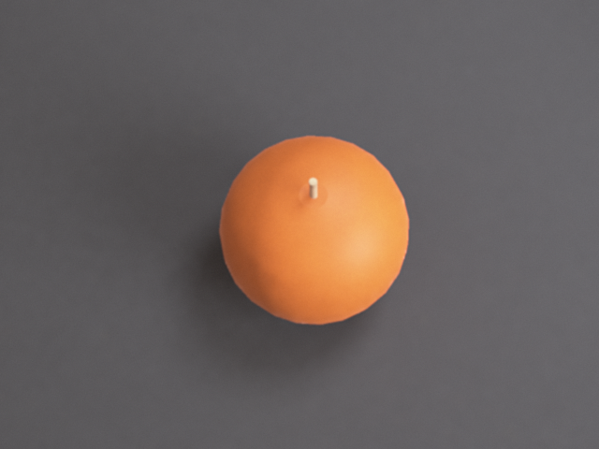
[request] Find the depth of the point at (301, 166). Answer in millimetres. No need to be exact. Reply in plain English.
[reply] About 370 mm.
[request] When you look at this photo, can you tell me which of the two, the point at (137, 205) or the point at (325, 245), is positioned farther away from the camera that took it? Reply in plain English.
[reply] I think the point at (137, 205).
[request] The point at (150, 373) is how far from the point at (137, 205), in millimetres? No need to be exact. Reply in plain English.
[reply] Around 64 mm.
